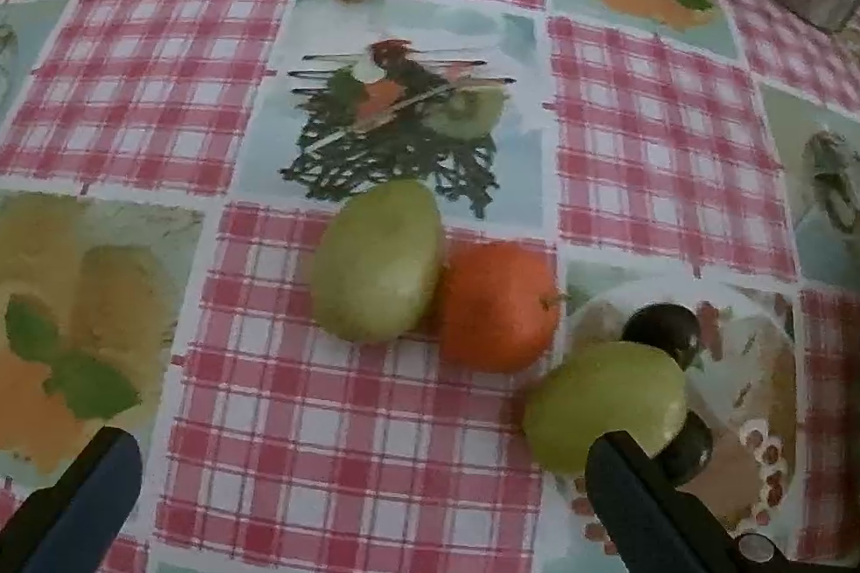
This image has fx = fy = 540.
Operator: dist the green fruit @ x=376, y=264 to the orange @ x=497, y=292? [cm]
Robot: approximately 4 centimeters
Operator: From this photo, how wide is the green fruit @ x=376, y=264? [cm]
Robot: approximately 4 centimeters
